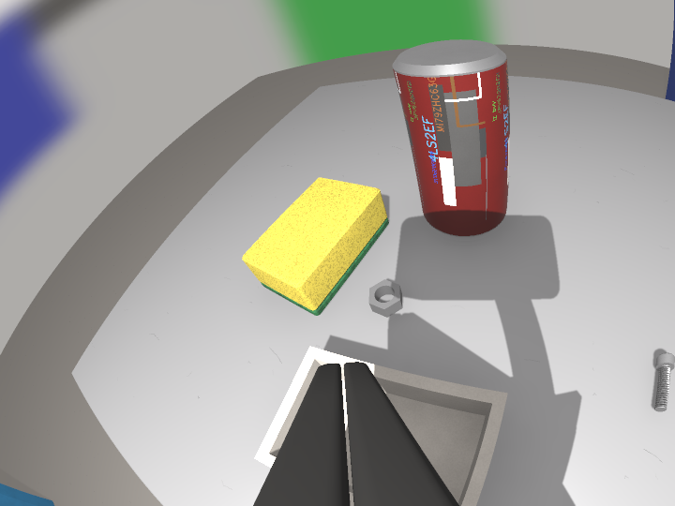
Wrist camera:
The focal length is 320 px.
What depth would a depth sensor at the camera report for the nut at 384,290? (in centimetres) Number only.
19.9
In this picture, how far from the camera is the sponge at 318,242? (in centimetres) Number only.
20.2
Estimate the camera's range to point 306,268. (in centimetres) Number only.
19.0
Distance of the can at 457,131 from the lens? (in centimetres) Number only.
15.0
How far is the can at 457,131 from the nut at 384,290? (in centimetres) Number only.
10.6
